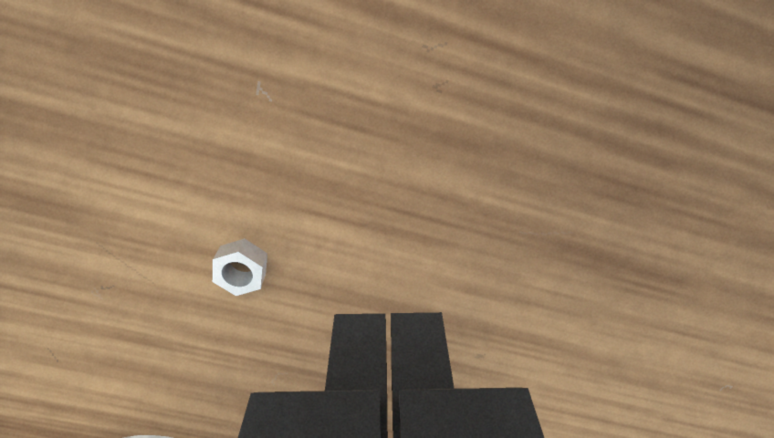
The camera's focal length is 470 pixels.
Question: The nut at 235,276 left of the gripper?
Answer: Yep.

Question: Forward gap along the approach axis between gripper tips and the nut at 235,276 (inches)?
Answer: Approximately 1.3 inches.

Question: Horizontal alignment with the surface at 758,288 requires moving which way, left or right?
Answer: Right.

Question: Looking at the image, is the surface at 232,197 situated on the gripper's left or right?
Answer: Left.

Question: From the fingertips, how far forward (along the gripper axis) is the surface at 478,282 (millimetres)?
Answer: Approximately 35 millimetres.

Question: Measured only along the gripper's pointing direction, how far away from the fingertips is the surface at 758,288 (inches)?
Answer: Approximately 1.3 inches.

